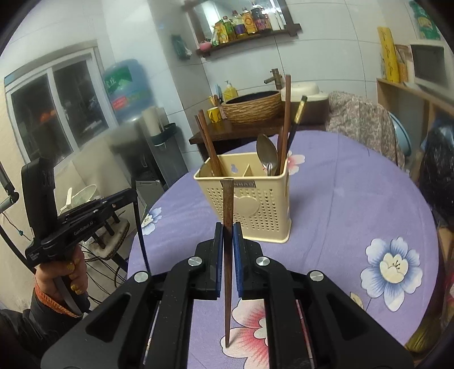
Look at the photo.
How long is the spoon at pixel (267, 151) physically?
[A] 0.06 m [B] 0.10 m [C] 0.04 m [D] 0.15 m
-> [A]
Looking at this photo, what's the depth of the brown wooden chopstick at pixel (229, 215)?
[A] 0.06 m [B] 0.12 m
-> [B]
